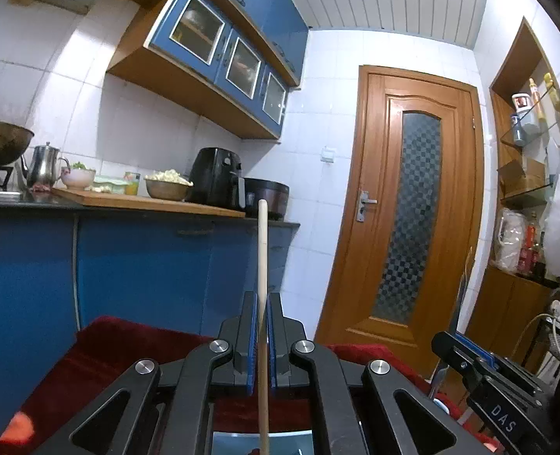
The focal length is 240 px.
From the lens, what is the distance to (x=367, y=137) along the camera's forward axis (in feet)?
4.360

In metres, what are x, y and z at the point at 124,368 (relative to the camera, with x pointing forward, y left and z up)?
(0.225, 0.201, -0.184)

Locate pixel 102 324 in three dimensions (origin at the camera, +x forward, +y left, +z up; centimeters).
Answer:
(29.9, 29.7, -16.3)

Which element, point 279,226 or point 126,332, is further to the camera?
point 279,226

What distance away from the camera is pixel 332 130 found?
1.413 meters

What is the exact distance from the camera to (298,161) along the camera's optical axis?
1.495 metres

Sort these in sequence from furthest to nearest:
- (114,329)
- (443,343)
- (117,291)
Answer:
(117,291)
(114,329)
(443,343)

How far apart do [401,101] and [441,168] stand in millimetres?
484

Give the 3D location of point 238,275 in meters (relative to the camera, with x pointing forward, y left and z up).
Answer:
(0.991, 0.172, -0.204)

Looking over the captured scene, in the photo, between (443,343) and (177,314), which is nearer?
(443,343)

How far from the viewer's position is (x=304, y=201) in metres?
1.479

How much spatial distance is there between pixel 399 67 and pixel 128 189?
1762mm

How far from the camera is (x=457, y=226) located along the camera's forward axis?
1.117m

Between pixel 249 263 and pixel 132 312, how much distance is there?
60.4cm

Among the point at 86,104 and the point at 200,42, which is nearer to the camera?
the point at 86,104

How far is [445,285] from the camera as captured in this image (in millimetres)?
1134

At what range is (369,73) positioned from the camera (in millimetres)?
1305

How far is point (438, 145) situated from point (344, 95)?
679 millimetres

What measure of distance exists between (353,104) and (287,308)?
1396 mm

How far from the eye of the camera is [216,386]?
61 mm

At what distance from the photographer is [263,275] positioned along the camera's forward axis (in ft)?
0.414

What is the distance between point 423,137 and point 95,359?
1663 mm

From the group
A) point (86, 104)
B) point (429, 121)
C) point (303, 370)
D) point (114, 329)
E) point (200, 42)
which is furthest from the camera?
point (429, 121)
